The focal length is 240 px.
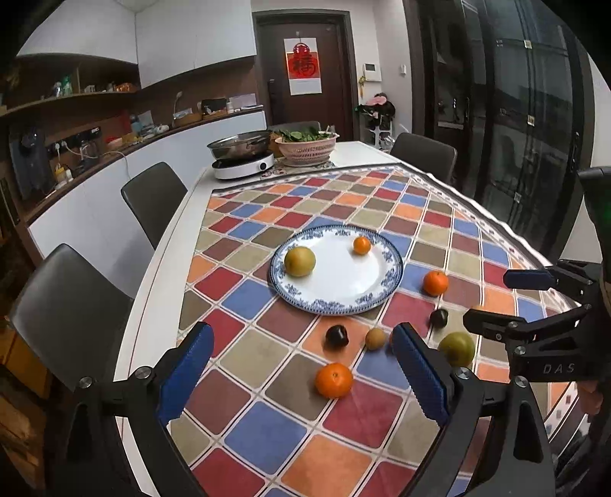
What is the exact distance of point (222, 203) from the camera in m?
0.661

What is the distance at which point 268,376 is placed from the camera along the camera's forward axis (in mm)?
250

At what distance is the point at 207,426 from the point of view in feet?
0.653

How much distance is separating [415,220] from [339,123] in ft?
7.341

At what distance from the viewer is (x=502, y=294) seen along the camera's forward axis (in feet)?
0.947

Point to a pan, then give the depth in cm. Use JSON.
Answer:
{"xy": [239, 145], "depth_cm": 73.8}

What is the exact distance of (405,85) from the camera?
1.505 meters

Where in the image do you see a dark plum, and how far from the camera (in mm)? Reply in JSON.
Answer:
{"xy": [336, 335], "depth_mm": 262}

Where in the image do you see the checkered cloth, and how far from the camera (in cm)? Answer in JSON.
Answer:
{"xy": [267, 432], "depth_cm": 19.6}

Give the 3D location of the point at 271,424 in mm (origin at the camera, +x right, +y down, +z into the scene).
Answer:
(-33, 174, 202)

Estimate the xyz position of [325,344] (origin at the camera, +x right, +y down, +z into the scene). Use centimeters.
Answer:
(2.9, 10.5, 27.9)

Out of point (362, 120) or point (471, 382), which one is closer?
point (471, 382)

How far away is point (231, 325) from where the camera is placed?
0.313 m

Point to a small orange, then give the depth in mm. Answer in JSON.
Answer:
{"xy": [362, 245], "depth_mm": 390}

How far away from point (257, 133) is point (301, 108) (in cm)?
158.2

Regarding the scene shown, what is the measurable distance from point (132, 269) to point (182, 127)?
1294 mm

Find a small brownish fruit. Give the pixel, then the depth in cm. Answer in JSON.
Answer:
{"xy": [375, 338], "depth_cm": 25.4}

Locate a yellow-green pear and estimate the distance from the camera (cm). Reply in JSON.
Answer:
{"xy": [300, 261], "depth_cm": 35.1}

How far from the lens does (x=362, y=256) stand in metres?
0.399

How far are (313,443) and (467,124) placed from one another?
192.1 centimetres

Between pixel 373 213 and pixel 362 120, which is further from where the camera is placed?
pixel 362 120

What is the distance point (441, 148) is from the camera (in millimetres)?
716

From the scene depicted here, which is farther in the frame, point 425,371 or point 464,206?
point 464,206
